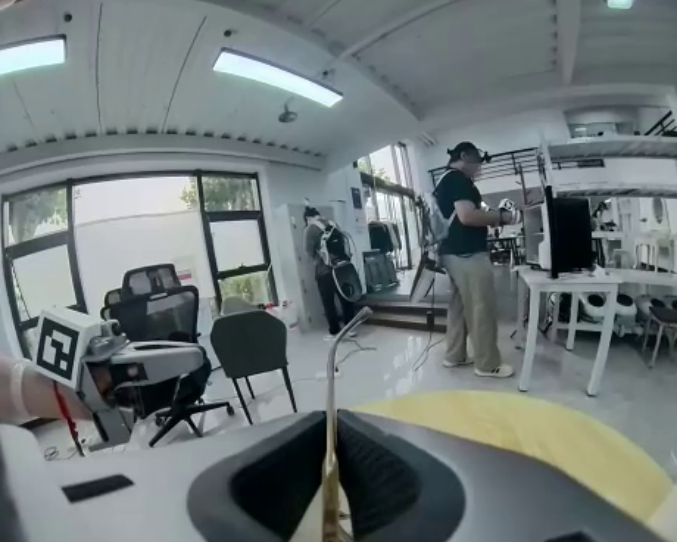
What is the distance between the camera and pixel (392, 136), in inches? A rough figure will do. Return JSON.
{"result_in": 120}
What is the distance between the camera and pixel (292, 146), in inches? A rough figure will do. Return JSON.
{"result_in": 129}
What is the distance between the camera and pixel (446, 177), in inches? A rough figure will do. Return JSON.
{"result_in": 53}
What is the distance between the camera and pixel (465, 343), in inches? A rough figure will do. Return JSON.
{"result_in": 63}
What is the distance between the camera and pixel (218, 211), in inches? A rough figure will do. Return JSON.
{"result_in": 113}
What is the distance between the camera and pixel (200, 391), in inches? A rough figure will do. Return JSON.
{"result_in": 44}
